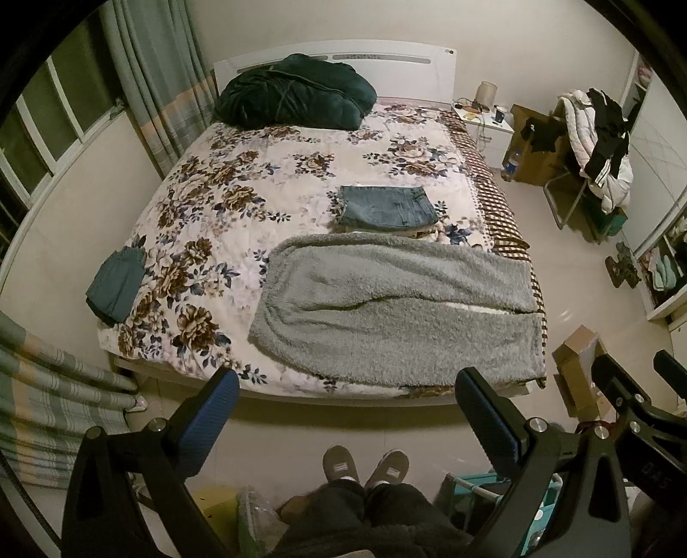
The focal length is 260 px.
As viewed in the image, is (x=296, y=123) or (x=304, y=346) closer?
(x=304, y=346)

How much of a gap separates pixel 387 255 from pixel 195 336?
0.672 m

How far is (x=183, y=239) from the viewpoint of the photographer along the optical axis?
91.3cm

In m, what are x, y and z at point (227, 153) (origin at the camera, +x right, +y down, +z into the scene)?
(-0.654, -0.753, 1.184)

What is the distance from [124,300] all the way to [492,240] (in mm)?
1435

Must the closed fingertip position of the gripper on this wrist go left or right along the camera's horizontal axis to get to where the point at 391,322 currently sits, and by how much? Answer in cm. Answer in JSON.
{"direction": "right", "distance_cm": 12.3}

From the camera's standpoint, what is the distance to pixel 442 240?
2.844 feet

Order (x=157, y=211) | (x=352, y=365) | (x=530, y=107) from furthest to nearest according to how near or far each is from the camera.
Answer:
(x=530, y=107) > (x=157, y=211) > (x=352, y=365)

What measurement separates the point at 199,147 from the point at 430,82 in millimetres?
1713

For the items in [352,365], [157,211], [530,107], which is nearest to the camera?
[352,365]

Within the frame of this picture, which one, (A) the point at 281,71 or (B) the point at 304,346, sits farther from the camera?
(A) the point at 281,71

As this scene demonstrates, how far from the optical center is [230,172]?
1095 millimetres

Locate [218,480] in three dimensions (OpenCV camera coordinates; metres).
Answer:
(-0.601, 0.870, 0.880)

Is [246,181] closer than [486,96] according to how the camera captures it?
Yes

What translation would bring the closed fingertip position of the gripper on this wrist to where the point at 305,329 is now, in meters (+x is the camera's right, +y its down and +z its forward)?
(-0.121, 0.071, 0.609)

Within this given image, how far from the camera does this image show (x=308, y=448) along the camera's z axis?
3.232 feet

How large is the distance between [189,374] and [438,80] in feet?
7.683

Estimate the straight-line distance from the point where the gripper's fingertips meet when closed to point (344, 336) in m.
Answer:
0.607

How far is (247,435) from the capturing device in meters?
1.002

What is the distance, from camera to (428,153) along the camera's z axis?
116.5 centimetres

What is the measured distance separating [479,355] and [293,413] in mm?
798

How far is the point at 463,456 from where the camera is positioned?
949 millimetres

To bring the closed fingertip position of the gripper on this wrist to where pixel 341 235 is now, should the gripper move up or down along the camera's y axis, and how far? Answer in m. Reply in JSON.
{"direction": "up", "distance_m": 0.223}

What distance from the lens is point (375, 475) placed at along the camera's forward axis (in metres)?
0.906

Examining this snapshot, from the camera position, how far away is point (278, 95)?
1.186 metres

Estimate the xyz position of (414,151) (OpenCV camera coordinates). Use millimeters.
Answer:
(332, -713, 1174)

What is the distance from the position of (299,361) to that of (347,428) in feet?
1.746
